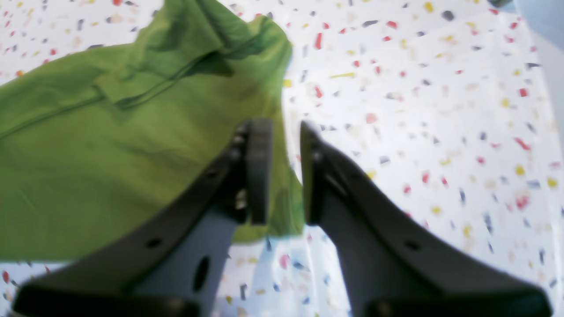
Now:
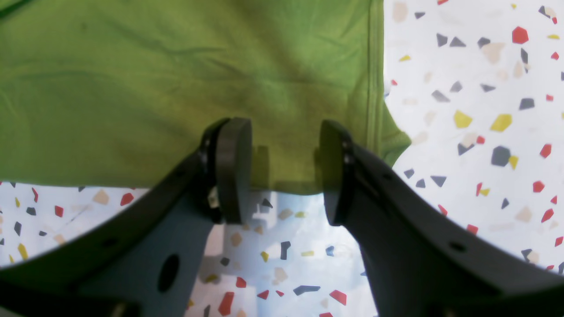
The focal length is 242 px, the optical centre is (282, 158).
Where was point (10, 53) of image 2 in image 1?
[32, 166]
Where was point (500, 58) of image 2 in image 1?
[360, 134]
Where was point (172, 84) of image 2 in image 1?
[150, 175]
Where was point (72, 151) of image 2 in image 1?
[75, 232]
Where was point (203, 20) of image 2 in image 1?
[170, 132]
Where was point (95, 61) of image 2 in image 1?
[95, 166]
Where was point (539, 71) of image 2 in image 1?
[388, 138]
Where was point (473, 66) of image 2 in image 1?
[345, 141]
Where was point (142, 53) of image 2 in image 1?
[129, 156]
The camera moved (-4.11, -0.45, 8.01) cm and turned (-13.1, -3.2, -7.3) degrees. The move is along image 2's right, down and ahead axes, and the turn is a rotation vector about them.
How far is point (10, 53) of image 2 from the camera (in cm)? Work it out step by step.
Same point in image 1: (32, 166)
Lens distortion: too large to triangulate
Depth by eye ≈ 17.3 cm
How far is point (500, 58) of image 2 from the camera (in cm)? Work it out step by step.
Same point in image 1: (360, 134)
Lens distortion: small
Without the rotation = (360, 134) rotated by (13.1, 3.2, 7.3) degrees = (386, 87)
Disparity in x = 386 - 500 = -114 px
Pixels from centre = 386 - 282 = 104 px
Depth = (focal length · move right - pixels from centre · move ahead) / disparity = (242 · (-4.11) - 104 · 8.01) / (-114) = (-994.62 - 833.04) / (-114) = -1827.66 / (-114) = 16.0 cm
